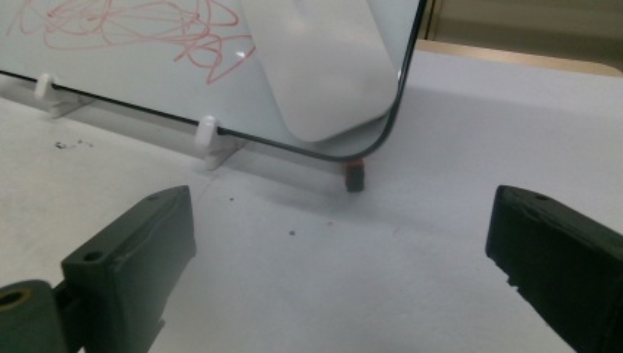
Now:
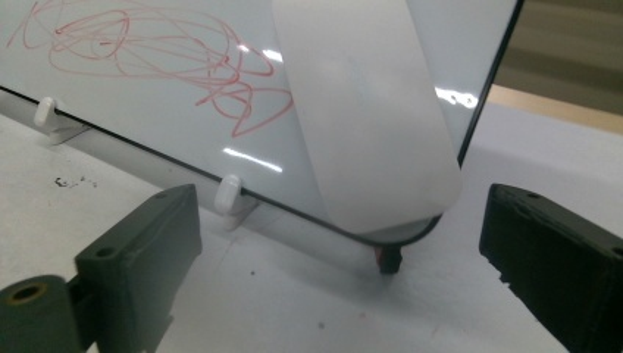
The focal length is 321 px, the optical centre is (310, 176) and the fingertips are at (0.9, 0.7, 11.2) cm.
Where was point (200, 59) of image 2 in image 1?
[175, 20]
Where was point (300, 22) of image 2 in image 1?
out of view
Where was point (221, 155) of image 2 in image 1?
[198, 101]
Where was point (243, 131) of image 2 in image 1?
[216, 77]
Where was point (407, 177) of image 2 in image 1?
[352, 83]
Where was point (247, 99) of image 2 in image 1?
[217, 48]
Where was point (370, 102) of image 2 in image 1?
[316, 25]
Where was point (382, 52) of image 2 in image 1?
out of view
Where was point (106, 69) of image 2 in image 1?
[94, 42]
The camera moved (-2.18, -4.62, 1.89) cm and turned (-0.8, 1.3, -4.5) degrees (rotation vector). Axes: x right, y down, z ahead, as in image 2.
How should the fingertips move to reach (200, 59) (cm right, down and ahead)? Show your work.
In image 1: (175, 20)
Lens distortion: small
Corrected for the turn = (175, 20) rotated by (0.8, -1.3, 4.5) degrees = (178, 2)
Disparity in y = 2 - 59 = -57 px
Pixels from centre = 2 - 176 = -174 px
Depth = (focal length * move down - pixels from centre * move ahead) / disparity = (321 * (-4.62) - (-174) * 1.89) / (-57) = (-1483.02 - (-328.86)) / (-57) = -1154.16 / (-57) = 20.2 cm
Right of the camera = (x - centre x) * depth / focal length = (200 - 310) * 20.2 / 321 = -6.9 cm
Down from the camera = (y - centre y) * depth / focal length = (59 - 176) * 20.2 / 321 = -7.4 cm
From the fingertips = (right, down, depth) - fingertips = (-6.9, -7.4, 20.2) - (0.9, 0.7, 11.2) = (-7.8, -8.1, 9.0) cm
Is that point where the fingertips would close? no
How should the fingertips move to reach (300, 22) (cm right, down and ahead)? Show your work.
In image 1: out of view, so can't triangulate
Estimated depth ≈ 16.3 cm
Right of the camera = (x - centre x) * depth / focal length = (300 - 310) * 16.3 / 321 = -0.5 cm
Down from the camera = (y - centre y) * depth / focal length = (22 - 176) * 16.3 / 321 = -7.8 cm
From the fingertips = (right, down, depth) - fingertips = (-0.5, -7.8, 16.3) - (0.9, 0.7, 11.2) = (-1.4, -8.5, 5.1) cm
Is that point where the fingertips would close? no
